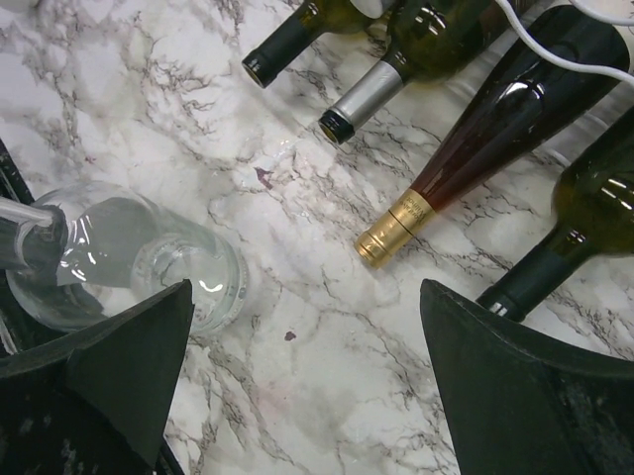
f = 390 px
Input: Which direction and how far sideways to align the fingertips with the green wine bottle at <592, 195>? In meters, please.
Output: Maybe 0.179 m right.
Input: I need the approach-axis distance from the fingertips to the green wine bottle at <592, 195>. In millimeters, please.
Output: 96 mm or so.
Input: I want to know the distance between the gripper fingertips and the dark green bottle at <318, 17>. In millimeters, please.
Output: Roughly 271 mm.
